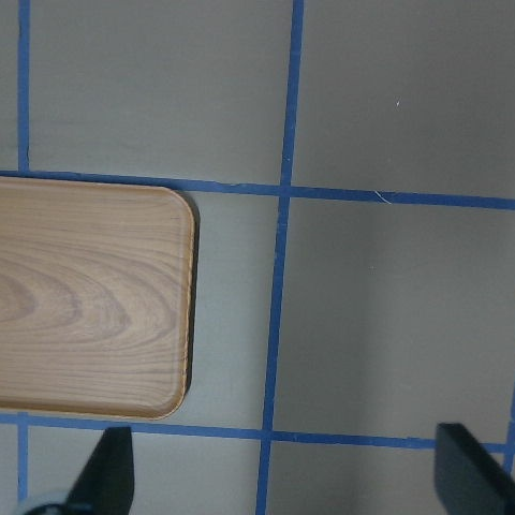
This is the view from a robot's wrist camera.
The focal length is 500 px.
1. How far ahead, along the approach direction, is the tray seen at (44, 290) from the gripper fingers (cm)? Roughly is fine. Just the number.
32
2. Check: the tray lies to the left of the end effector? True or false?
true
